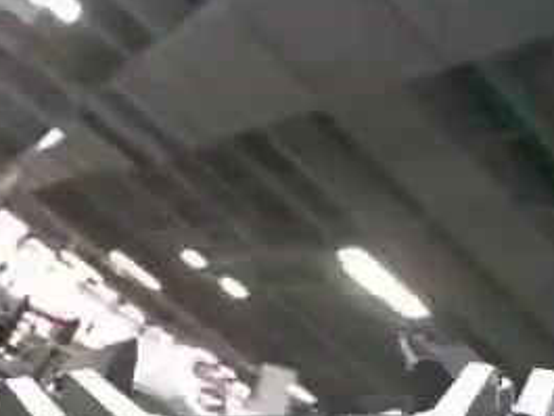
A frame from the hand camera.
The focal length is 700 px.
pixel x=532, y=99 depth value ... 4.4 m
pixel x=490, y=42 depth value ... 3.6 m
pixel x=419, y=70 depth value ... 4.1 m
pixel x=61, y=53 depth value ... 8.2 m
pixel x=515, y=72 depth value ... 4.4 m
